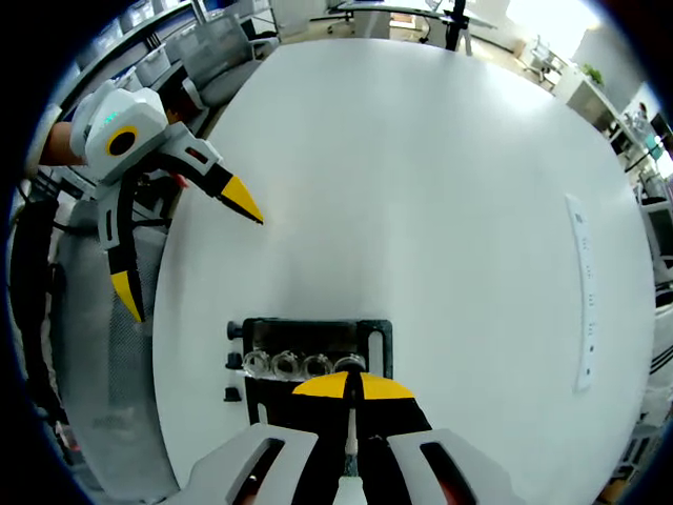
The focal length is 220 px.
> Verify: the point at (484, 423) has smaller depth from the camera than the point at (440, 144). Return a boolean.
True
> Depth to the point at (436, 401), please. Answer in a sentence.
Seen from the camera, the point at (436, 401) lies at a depth of 16.9 cm.
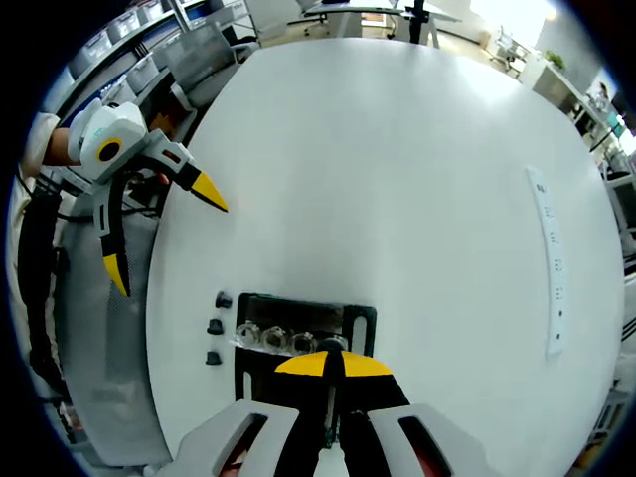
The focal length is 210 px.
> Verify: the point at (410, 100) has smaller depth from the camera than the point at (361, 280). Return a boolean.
False
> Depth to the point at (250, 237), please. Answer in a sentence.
Seen from the camera, the point at (250, 237) lies at a depth of 22.1 cm.
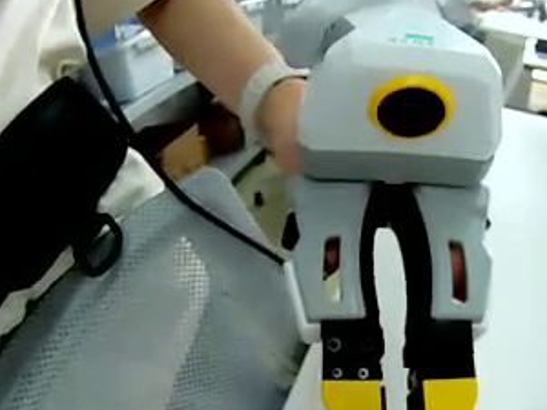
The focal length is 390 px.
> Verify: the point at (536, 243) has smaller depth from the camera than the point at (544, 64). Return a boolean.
True
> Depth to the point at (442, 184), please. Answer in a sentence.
Seen from the camera, the point at (442, 184) lies at a depth of 14.9 cm.
